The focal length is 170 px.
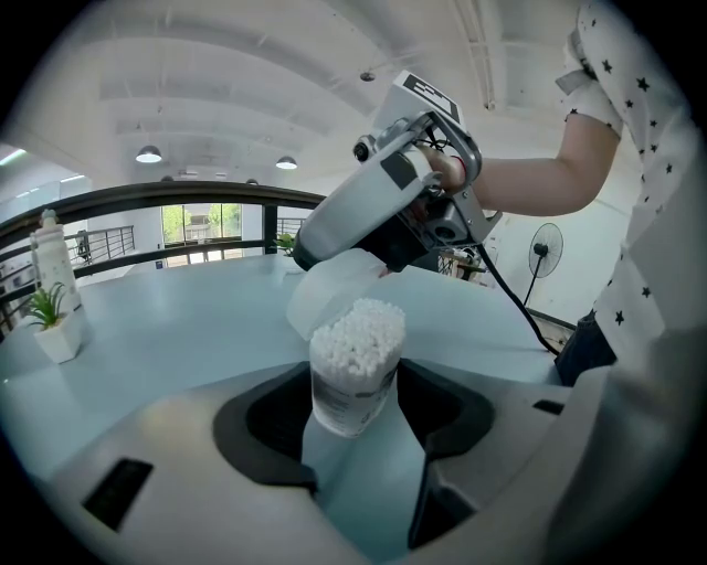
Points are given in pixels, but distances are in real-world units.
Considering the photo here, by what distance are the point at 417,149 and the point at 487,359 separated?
0.24 m

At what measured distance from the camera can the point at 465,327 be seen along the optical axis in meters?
0.25

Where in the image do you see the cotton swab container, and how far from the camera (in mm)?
[355, 371], 67 mm

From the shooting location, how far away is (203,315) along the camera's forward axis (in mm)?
194

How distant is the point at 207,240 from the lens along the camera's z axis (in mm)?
4444

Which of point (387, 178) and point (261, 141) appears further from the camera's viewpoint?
point (261, 141)

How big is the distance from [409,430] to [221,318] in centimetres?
25.7

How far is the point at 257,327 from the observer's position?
0.20m

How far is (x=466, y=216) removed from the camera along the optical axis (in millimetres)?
120

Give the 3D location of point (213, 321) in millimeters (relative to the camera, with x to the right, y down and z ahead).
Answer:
(-193, 52, 187)

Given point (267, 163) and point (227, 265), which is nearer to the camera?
point (227, 265)

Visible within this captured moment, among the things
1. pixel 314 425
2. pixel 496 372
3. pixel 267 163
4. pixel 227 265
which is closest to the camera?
pixel 314 425

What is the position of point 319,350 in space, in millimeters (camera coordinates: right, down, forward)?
(-16, 31, 75)

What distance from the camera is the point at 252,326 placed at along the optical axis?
0.20 m

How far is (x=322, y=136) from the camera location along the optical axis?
4071 mm

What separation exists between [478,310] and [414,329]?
7.99 inches

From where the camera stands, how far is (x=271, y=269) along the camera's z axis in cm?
43.1

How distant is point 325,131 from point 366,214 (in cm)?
596.6
